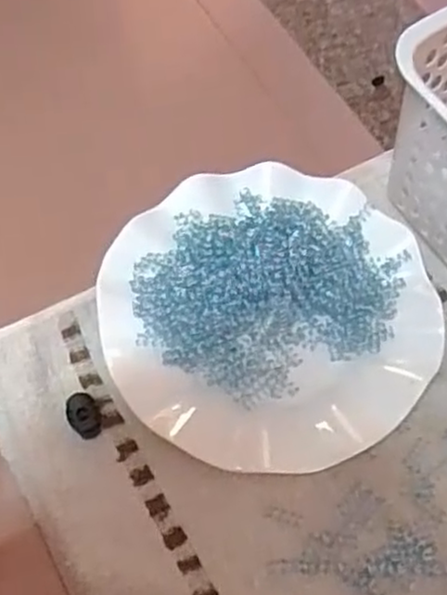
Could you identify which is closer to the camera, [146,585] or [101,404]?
[146,585]

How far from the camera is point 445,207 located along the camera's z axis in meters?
0.387

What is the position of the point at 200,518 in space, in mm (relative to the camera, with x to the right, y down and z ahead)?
(-11, 114, 352)

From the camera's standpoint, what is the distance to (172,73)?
159.1cm

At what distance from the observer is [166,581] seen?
0.338m

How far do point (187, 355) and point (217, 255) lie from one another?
59mm

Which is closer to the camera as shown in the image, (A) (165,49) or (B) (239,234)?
(B) (239,234)

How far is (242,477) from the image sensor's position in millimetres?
361

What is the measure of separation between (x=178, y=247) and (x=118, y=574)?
17.8 centimetres

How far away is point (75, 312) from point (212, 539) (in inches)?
5.89

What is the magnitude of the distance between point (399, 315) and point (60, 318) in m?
0.193

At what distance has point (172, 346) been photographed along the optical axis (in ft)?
1.253

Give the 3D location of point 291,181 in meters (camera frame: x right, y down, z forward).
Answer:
(0.042, -0.071, 0.426)

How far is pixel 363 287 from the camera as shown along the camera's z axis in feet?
1.294

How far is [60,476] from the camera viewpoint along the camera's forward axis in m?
0.361

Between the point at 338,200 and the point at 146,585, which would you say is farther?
the point at 338,200

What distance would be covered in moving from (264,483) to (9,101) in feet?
5.192

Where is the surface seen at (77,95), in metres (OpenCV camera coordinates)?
(-0.353, -0.490, 1.725)

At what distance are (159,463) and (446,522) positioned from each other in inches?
6.04

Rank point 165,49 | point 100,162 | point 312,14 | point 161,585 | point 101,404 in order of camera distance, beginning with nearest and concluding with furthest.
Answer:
point 161,585 < point 101,404 < point 312,14 < point 165,49 < point 100,162

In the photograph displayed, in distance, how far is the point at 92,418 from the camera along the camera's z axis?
371mm

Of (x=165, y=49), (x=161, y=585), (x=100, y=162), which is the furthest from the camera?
(x=100, y=162)

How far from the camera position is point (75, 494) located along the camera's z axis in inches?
14.08
